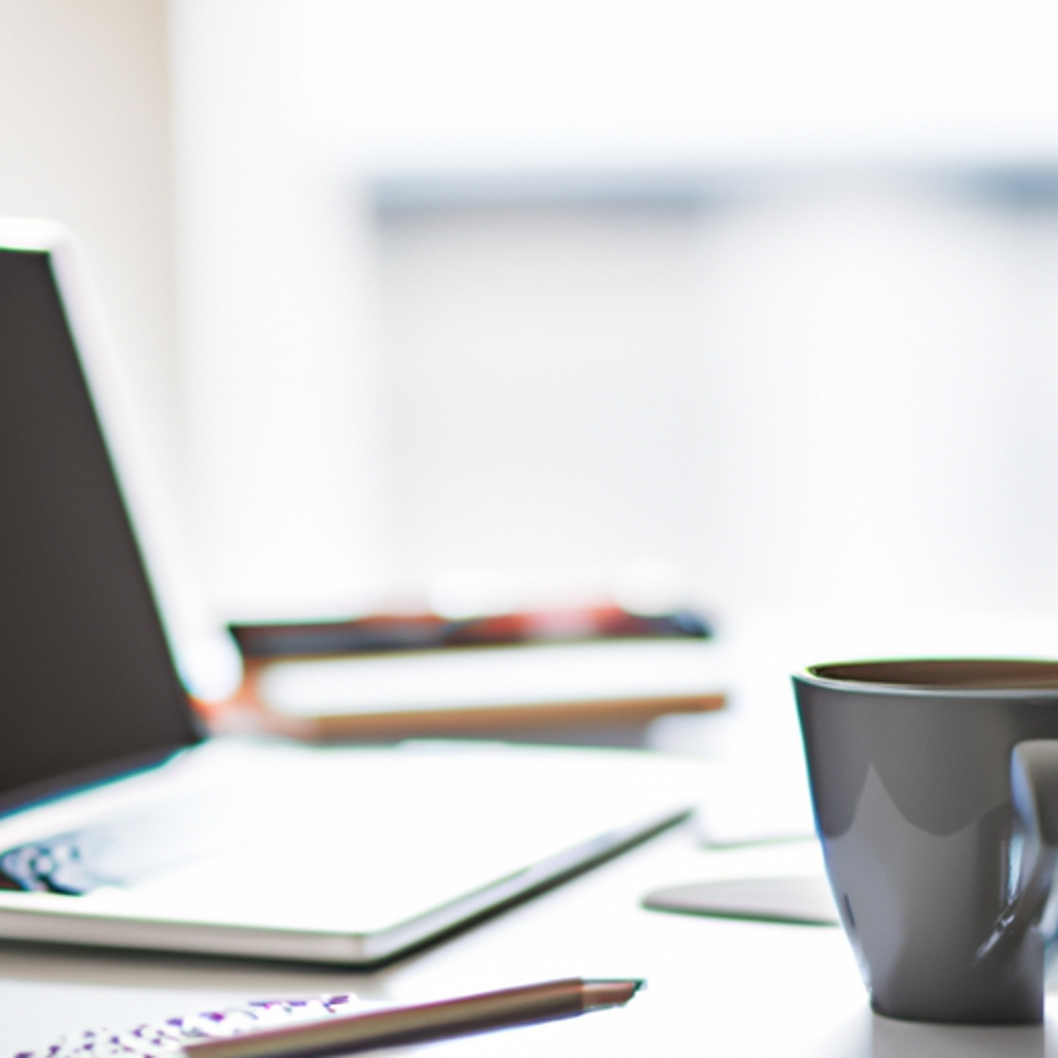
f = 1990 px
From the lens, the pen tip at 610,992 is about 20.3 inches away.
